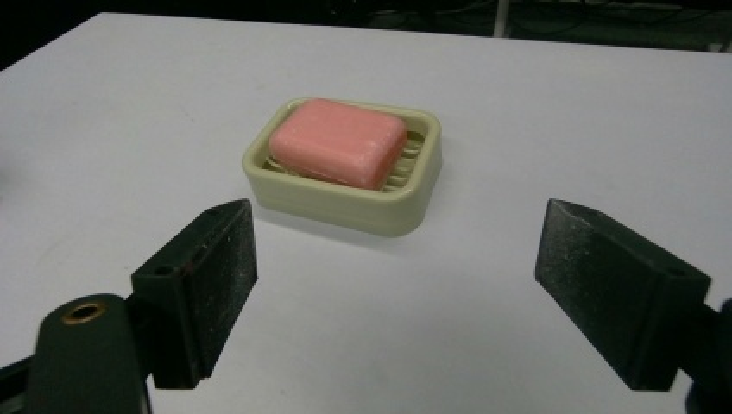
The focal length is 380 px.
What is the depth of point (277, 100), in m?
0.346
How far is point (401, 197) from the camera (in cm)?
21.1
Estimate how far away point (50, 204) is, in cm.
29.7
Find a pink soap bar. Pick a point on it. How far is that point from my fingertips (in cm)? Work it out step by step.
Where the fingertips would meet: pixel (394, 235), depth ≈ 11.2 cm
Pink soap bar: pixel (337, 142), depth ≈ 22.7 cm
Ahead = object depth - fingertip depth = 22.7 - 11.2 = 11.5 cm
Right of the fingertips ≈ -2.5 cm
Down from the fingertips ≈ -4.8 cm
Distance = sqrt(ahead^2 + right^2 + down^2) = sqrt(11.5^2 + (-2.5)^2 + (-4.8)^2) = 12.7 cm
